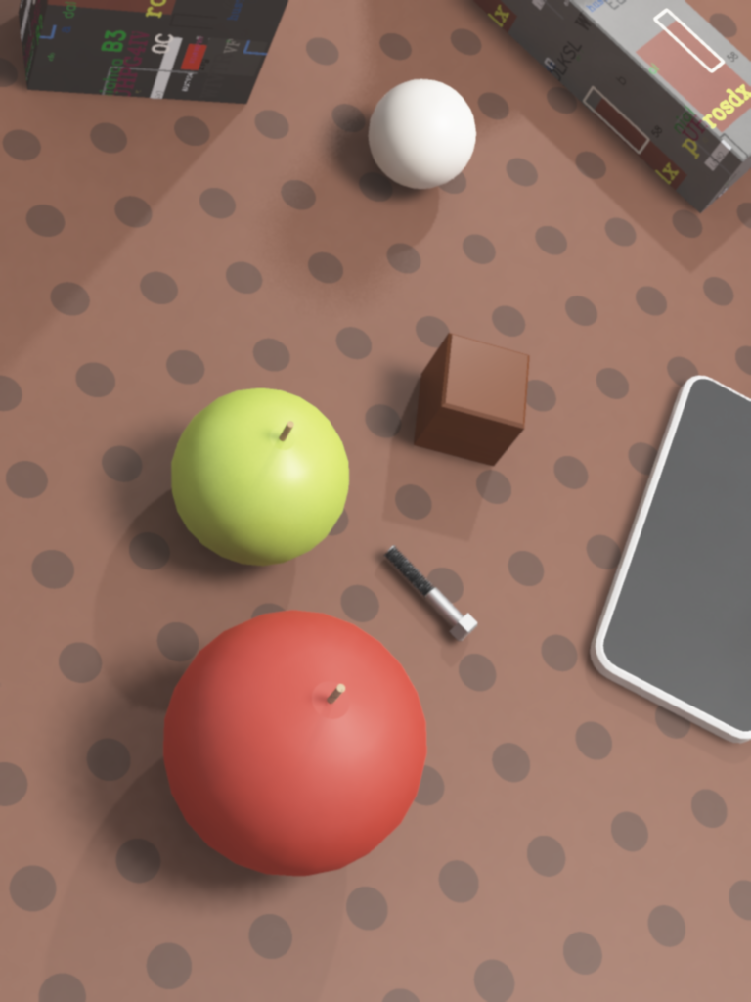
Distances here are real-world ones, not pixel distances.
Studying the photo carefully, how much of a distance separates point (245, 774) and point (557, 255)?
0.303 m

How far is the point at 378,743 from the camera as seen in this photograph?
1.745ft

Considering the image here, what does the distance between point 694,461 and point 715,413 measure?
2.6 cm

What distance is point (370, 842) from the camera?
1.783 ft

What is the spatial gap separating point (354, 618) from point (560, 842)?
106 millimetres

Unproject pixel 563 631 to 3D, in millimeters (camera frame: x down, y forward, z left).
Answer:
(48, 657, -69)

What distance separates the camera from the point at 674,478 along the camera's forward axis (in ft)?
2.277

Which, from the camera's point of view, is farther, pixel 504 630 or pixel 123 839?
pixel 504 630

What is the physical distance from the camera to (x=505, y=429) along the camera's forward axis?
0.654m

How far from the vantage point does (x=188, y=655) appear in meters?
0.605

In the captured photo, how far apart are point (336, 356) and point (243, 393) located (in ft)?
0.277

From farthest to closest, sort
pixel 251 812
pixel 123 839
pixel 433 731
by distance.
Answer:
pixel 433 731 → pixel 123 839 → pixel 251 812

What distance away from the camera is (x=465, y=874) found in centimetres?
60.1

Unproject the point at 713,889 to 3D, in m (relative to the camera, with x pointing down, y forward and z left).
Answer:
(0.137, 0.629, -0.119)

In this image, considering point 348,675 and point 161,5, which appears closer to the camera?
point 348,675

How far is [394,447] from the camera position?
0.669 m

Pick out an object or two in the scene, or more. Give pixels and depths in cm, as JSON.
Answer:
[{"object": "bolt", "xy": [432, 595], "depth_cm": 63.7}]

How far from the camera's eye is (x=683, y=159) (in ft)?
2.499
